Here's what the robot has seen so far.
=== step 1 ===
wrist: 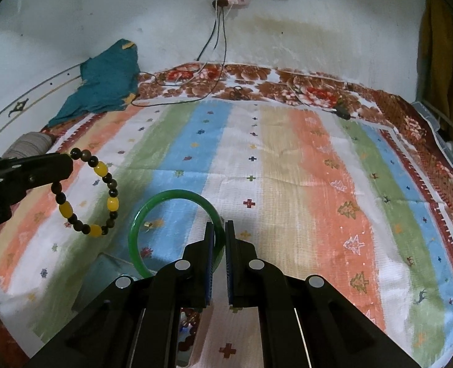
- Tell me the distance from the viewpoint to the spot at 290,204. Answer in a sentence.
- The photo places the spot at 290,204 at a depth of 31.3 cm.
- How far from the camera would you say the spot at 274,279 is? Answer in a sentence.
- The spot at 274,279 is at a depth of 6.9 cm.
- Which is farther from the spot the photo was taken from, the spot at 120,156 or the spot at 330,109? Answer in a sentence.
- Of the spot at 120,156 and the spot at 330,109, the one farther from the camera is the spot at 330,109.
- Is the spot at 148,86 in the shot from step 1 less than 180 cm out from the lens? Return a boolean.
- true
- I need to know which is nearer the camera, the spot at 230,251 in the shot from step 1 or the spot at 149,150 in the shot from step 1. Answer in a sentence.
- Between the spot at 230,251 in the shot from step 1 and the spot at 149,150 in the shot from step 1, the one that comes first in depth is the spot at 230,251 in the shot from step 1.
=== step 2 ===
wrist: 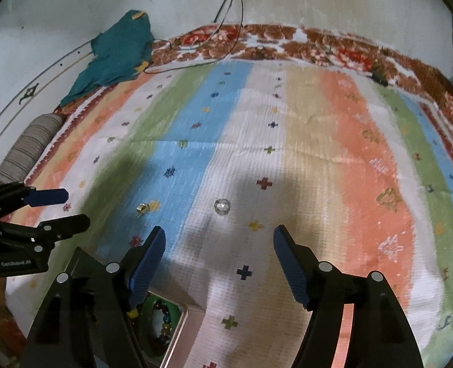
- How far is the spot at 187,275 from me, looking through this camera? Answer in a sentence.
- Looking through the camera, the spot at 187,275 is about 19.0 cm away.
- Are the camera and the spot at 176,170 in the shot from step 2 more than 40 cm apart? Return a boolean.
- false
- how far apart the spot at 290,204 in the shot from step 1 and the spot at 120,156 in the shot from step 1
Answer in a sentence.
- A string stretched from the spot at 290,204 in the shot from step 1 to the spot at 120,156 in the shot from step 1 would measure 40.1 cm.
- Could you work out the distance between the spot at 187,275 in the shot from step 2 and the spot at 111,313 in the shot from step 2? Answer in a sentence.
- Measured point to point, the spot at 187,275 in the shot from step 2 and the spot at 111,313 in the shot from step 2 are 15.5 cm apart.
